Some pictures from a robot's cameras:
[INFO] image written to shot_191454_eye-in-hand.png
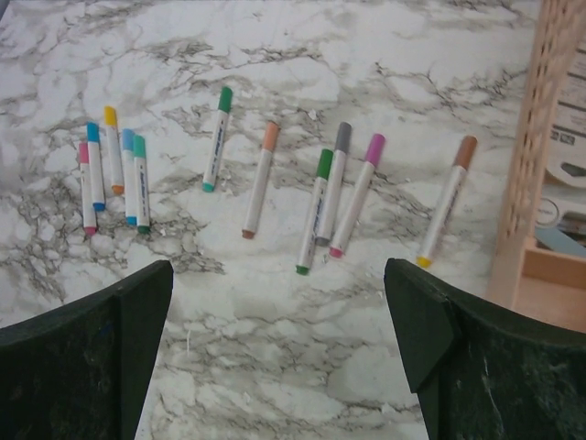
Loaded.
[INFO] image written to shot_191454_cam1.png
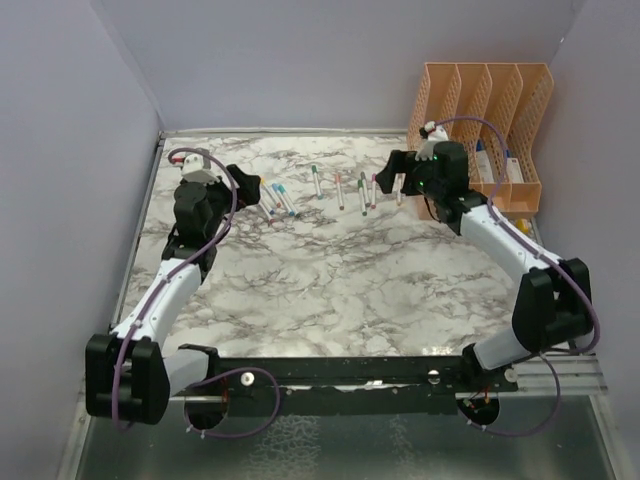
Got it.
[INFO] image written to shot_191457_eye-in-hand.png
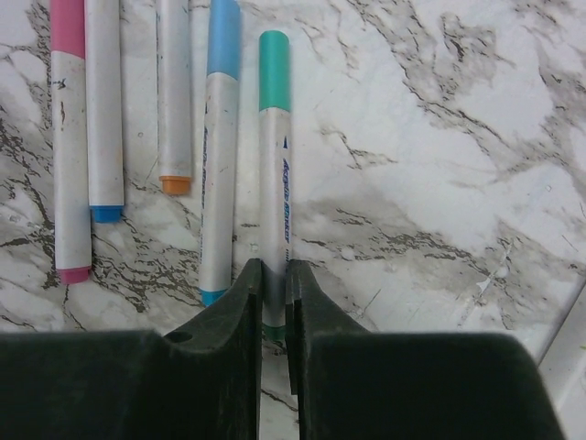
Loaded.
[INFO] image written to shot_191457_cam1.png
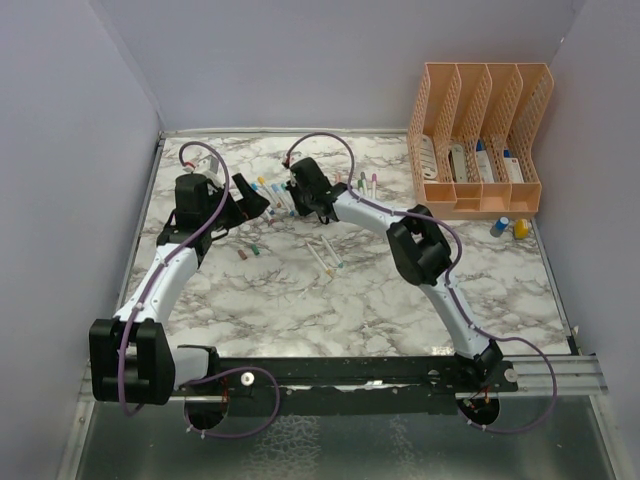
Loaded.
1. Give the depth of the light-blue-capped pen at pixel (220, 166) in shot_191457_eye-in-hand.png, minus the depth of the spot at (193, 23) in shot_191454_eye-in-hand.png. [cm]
-32.1cm
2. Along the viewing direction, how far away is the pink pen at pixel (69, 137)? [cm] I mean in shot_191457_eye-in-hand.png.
14.3cm
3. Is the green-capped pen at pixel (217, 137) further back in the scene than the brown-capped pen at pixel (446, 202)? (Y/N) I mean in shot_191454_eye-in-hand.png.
Y
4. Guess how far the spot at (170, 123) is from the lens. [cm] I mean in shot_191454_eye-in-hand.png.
43.1cm
